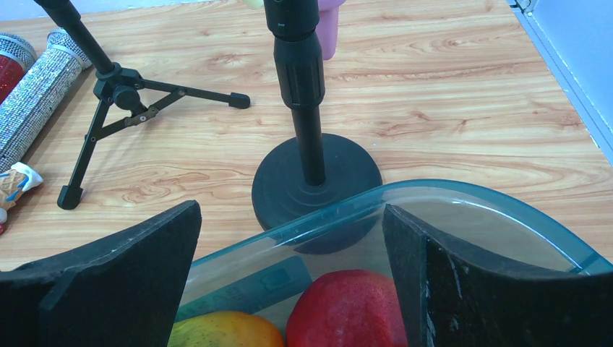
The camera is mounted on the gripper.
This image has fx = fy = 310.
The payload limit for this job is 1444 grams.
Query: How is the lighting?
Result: The scene is brightly and fairly evenly lit.
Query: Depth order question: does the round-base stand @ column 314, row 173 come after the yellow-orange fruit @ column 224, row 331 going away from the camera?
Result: Yes
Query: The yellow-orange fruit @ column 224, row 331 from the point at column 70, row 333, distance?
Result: 9 cm
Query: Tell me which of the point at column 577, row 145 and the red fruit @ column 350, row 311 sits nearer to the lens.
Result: The red fruit @ column 350, row 311
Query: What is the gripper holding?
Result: Nothing that can be seen
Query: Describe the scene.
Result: Two black gripper fingers reach over a clear, bluish-green container with a red fruit and a yellow-orange fruit in it. Behind it, a black stand with a round base and a small black tripod stand on a light wood-grain surface. Glittery cylinders and an ice-cream-shaped item lie at the left edge.
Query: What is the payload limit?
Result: The payload limit is 1444 grams.
